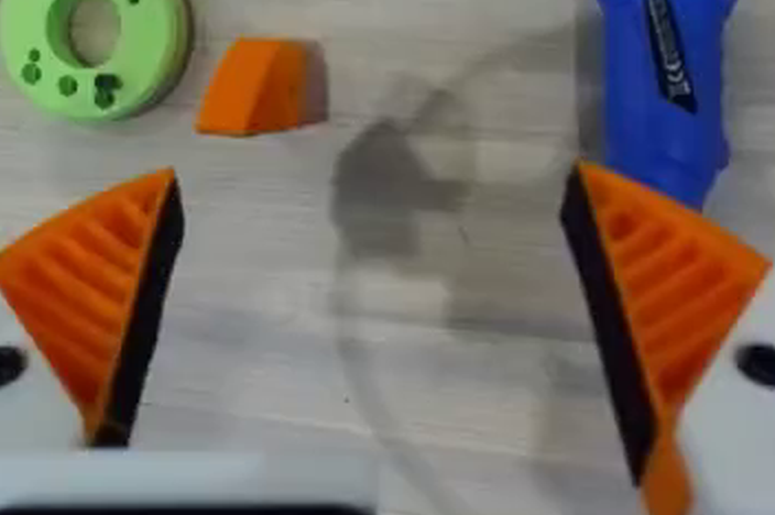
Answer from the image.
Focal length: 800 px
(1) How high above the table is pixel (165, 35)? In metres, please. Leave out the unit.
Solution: 0.021
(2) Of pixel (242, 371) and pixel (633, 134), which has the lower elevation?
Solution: pixel (242, 371)
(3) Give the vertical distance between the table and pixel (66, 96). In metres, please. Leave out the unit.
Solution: 0.017
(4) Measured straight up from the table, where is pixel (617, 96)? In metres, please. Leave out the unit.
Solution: 0.035
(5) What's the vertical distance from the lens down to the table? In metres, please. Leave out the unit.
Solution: 0.368
